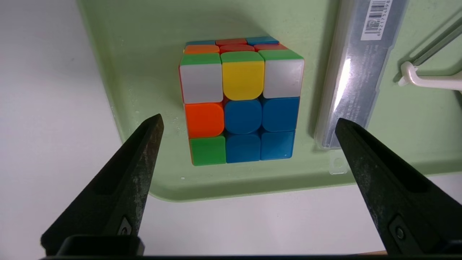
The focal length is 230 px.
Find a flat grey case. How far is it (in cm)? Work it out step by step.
Position in the image: (357, 72)
Edges: (328, 66), (381, 78)
Apparent span = sqrt((381 - 328)^2 + (78 - 66)^2) = 54 px
Physical span ≈ 3.6 cm
Distance = focal length * physical span / apparent span = 230 * 3.6 / 54 = 15.3 cm
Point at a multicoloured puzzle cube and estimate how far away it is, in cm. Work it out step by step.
Position in the image: (242, 108)
Edges: (184, 104), (299, 96)
Apparent span = sqrt((299 - 184)^2 + (104 - 96)^2) = 115 px
Physical span ≈ 5.4 cm
Distance = focal length * physical span / apparent span = 230 * 5.4 / 115 = 10.8 cm
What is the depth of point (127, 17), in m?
0.134
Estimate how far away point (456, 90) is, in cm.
18.3
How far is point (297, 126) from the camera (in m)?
0.184
